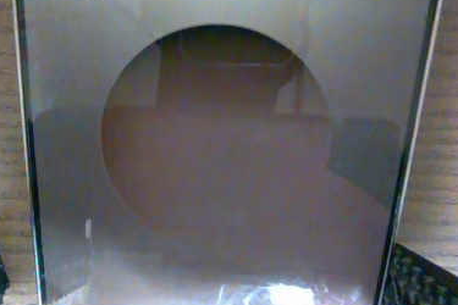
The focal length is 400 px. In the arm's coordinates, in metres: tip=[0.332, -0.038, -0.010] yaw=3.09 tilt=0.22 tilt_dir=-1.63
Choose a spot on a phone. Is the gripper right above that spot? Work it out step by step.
Phone: pixel (225, 23)
Going straight down, the gripper lands at: (191, 264)
Gap right in the image ≈ 0.006 m
Gap up in the image ≈ 0.056 m
Image right, in the arm's axes = (cos(yaw), sin(yaw)) = (cos(3.09), sin(3.09)) = (-0.999, 0.052)
Image up, in the arm's axes = (-sin(yaw), cos(yaw)) = (-0.052, -0.999)
Move = gap right × image right + gap up × image up = 0.006 × (-0.999, 0.052) + 0.056 × (-0.052, -0.999) = (-0.009, -0.056) m
Goal = tip + move = (0.332, -0.038) + (-0.009, -0.056) = (0.323, -0.094) m
Distance to move = √((-0.009)² + (-0.056)²) = 0.057 m
Lined up (within 0.02 m)? 0.057 ≥ 0.02, so no
